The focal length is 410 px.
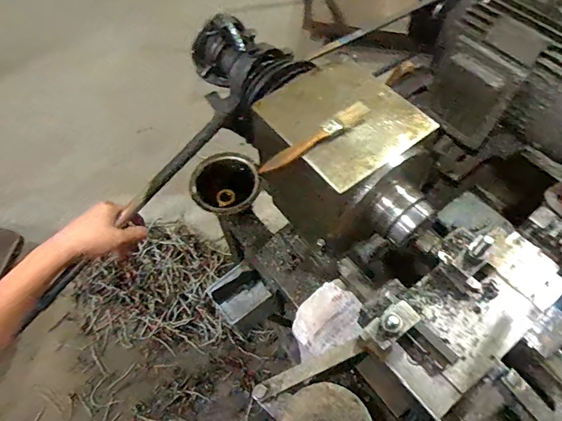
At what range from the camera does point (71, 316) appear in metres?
1.475

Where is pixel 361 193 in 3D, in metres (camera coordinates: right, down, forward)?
(0.092, -0.019, 0.464)

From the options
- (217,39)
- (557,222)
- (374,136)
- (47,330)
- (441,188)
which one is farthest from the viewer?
(47,330)

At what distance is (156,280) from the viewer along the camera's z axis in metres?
1.394

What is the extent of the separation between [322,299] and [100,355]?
3.371ft

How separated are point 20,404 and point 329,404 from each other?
52.59 inches

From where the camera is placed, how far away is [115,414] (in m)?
1.291

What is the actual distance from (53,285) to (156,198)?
3.493ft

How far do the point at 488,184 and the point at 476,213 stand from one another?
297 millimetres

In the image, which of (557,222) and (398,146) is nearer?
(398,146)

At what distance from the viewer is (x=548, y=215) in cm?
54.8

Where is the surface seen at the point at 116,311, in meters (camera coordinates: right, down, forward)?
(-0.579, 0.357, 1.434)

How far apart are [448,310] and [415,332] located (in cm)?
5.7

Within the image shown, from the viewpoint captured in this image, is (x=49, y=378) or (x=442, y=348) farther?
(x=49, y=378)

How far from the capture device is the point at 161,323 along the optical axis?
1.392 metres

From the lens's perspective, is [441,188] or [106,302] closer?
[441,188]

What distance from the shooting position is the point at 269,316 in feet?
4.540

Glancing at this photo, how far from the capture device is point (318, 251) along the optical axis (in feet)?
1.934

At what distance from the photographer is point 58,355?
136.7 cm

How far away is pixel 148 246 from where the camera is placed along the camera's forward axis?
1420mm

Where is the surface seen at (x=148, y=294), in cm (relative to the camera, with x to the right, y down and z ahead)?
(-45.3, 28.7, 139.5)

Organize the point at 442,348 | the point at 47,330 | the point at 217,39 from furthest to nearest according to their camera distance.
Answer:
the point at 47,330
the point at 217,39
the point at 442,348

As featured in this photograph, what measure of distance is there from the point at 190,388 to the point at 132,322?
1.013ft
